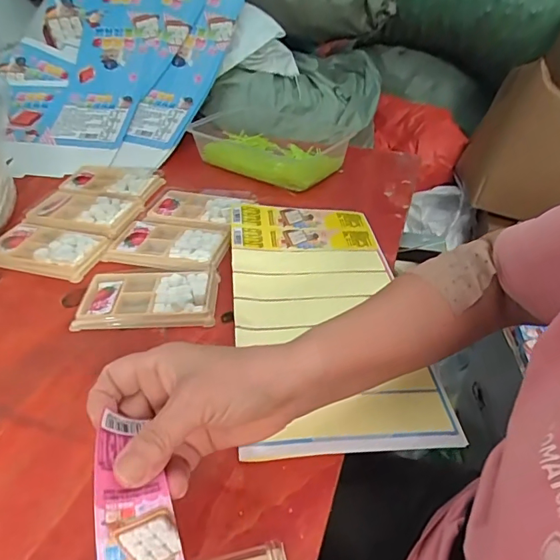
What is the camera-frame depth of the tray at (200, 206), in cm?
61.8
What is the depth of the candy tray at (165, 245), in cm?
55.6
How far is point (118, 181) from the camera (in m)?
0.67
